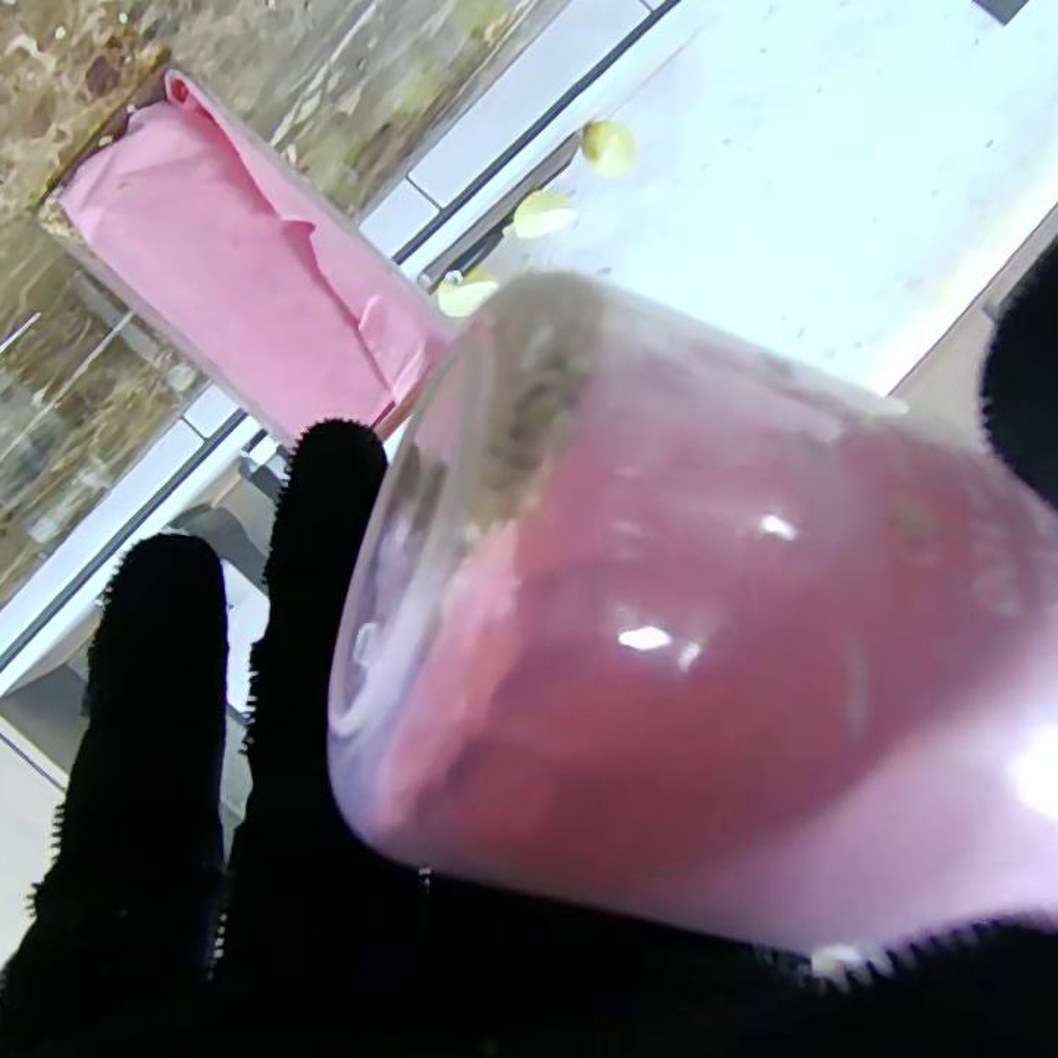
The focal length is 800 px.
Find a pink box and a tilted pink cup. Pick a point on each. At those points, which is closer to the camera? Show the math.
Pink box: pixel (253, 300), depth ≈ 21.2 cm
Tilted pink cup: pixel (694, 648), depth ≈ 6.9 cm
Compare the depths: 6.9 < 21.2
Answer: tilted pink cup
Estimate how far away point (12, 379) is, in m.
0.28
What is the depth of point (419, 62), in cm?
36.3
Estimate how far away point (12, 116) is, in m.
0.18
